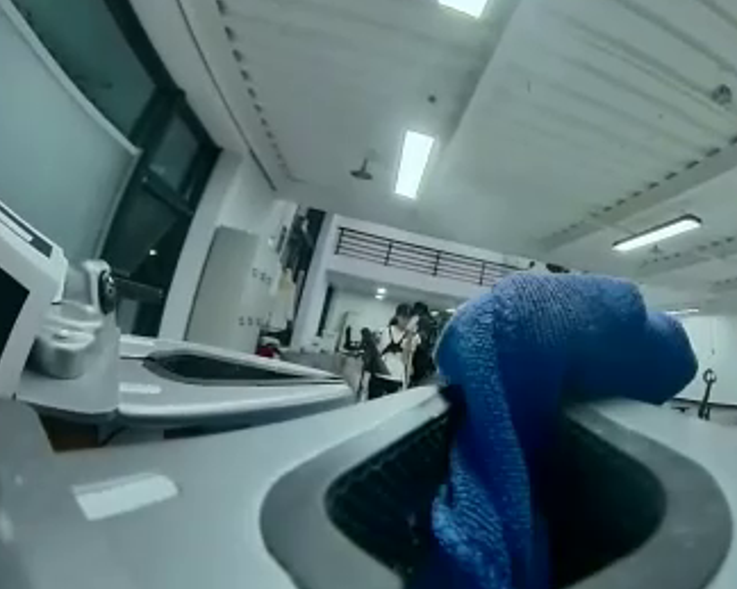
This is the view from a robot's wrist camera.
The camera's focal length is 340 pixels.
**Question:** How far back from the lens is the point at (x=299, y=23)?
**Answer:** 172 centimetres.

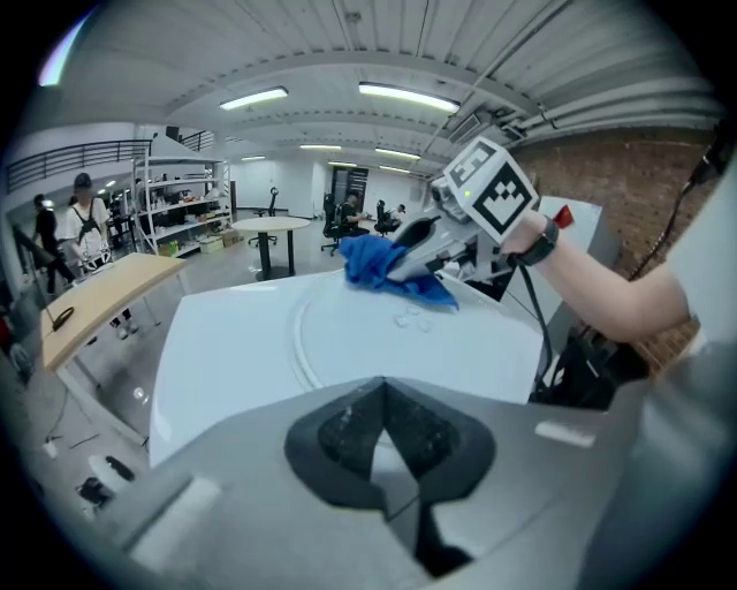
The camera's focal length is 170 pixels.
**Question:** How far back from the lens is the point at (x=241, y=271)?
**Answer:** 219 centimetres.

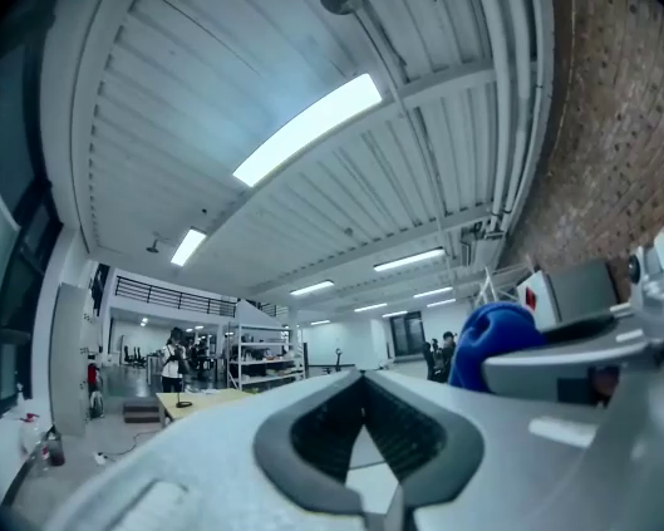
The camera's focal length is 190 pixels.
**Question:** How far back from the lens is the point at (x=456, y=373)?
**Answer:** 12 centimetres.

